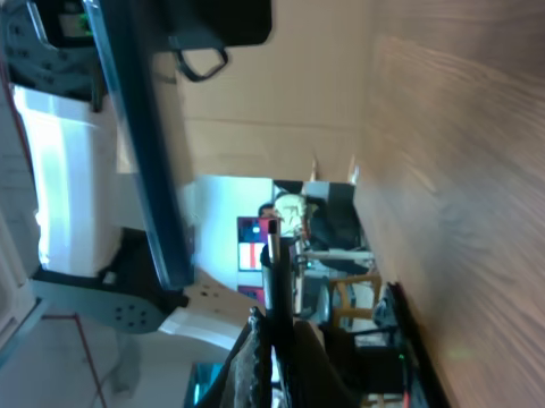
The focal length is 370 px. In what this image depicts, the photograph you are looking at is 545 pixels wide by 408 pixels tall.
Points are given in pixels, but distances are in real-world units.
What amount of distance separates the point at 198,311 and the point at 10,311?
231.7cm

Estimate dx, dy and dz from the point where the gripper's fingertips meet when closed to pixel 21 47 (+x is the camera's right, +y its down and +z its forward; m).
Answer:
(-0.156, -0.129, 0.132)

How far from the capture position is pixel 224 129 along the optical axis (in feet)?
2.895

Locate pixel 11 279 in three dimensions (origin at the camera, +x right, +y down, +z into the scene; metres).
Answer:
(-1.495, 0.434, 2.176)

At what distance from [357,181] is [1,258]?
2121 millimetres

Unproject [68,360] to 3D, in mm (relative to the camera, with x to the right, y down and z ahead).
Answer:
(-2037, 1578, 3773)

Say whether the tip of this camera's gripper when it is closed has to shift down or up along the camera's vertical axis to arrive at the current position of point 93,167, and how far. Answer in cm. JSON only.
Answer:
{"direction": "up", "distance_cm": 6.2}

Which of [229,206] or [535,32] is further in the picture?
[229,206]

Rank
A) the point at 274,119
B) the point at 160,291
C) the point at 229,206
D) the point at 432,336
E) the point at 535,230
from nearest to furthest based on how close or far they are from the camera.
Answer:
the point at 535,230
the point at 160,291
the point at 432,336
the point at 274,119
the point at 229,206

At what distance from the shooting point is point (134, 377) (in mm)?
4299

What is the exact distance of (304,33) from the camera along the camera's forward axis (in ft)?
2.582

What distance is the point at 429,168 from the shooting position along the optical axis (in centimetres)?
48.2

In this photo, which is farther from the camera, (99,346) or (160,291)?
(99,346)

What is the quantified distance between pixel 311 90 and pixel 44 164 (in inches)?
25.80

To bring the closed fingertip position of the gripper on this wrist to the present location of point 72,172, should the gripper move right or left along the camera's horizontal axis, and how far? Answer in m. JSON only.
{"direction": "left", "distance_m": 0.155}

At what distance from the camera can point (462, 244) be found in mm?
393

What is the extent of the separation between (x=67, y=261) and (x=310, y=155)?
657mm

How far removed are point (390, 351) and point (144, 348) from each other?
13.891ft

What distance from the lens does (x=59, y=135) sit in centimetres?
26.4

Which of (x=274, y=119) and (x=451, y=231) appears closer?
(x=451, y=231)

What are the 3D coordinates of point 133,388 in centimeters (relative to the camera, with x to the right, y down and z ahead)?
(-160.6, 214.1, 433.6)

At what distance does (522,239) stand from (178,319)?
0.326 m

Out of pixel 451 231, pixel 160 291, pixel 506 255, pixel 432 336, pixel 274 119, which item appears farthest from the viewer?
pixel 274 119

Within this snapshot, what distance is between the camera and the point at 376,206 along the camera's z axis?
0.723m

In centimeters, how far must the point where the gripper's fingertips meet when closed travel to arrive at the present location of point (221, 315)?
32.4

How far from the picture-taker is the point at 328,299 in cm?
199.5

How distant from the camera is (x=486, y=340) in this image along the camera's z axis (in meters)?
0.343
